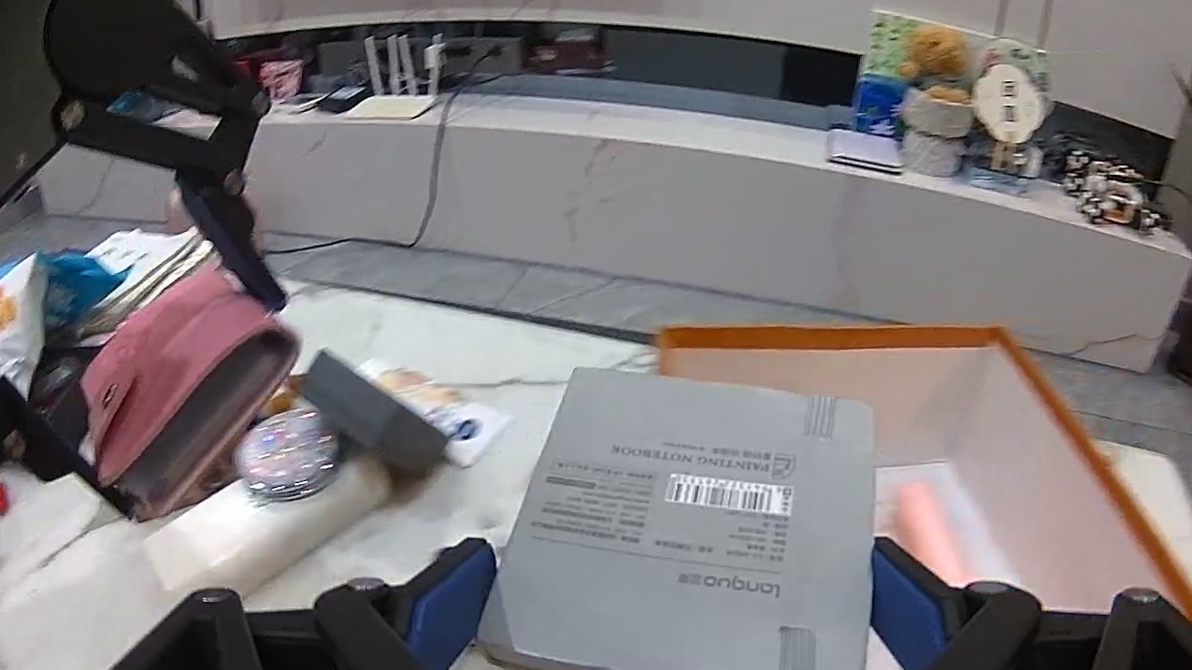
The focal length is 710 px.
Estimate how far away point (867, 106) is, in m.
1.385
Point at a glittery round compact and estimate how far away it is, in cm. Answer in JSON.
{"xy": [288, 468], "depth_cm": 36.3}
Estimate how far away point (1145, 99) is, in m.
1.220
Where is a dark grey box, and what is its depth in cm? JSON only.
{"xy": [374, 412], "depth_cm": 36.5}
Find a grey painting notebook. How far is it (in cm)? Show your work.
Pixel: (700, 529)
Edge pixels: (516, 519), (870, 566)
Apparent span = sqrt((870 - 516)^2 + (566 - 519)^2) = 357 px
True span: about 7.1 cm
Depth = focal length * true span / apparent span = 710 * 7.1 / 357 = 14.1 cm
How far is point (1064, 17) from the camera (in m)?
1.175
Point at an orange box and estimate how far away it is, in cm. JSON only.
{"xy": [1078, 486], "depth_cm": 32.1}
